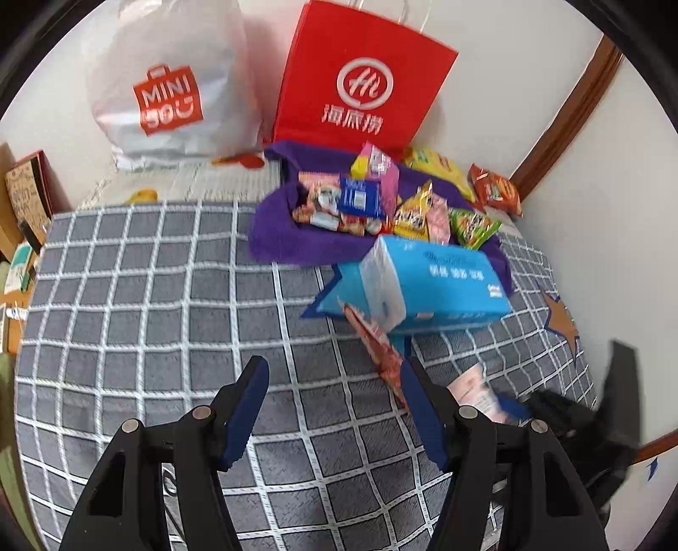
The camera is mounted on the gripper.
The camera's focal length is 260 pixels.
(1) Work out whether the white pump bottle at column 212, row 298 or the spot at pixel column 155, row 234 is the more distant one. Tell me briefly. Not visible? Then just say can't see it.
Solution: can't see it
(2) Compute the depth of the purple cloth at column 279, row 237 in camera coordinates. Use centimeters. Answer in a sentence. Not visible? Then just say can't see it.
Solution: Looking through the camera, the purple cloth at column 279, row 237 is about 23.6 cm away.
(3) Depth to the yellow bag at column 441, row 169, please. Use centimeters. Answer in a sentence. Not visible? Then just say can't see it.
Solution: The distance from the camera to the yellow bag at column 441, row 169 comes out to 45.3 cm.
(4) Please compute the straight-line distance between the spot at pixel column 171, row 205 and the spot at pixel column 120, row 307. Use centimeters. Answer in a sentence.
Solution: distance from the spot at pixel column 171, row 205 to the spot at pixel column 120, row 307 is roughly 12.9 cm
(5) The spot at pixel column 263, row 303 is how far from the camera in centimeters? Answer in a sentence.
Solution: The spot at pixel column 263, row 303 is at a depth of 22.8 cm.
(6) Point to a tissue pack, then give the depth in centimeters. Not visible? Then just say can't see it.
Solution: column 432, row 288, 21.9 cm
